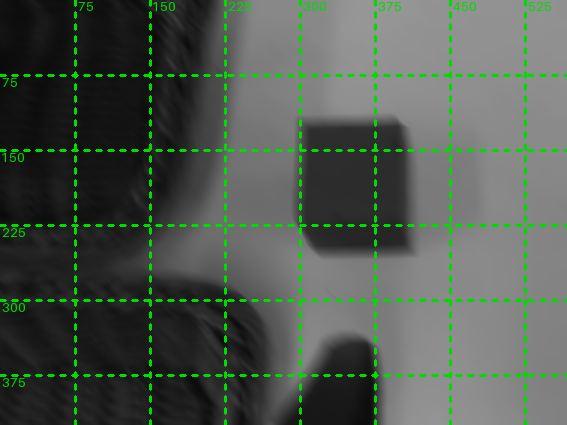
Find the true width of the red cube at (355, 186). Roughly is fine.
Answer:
50 millimetres.
